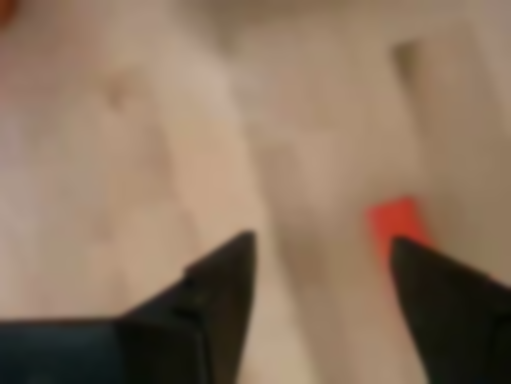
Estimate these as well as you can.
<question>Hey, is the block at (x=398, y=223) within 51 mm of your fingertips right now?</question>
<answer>Nope</answer>
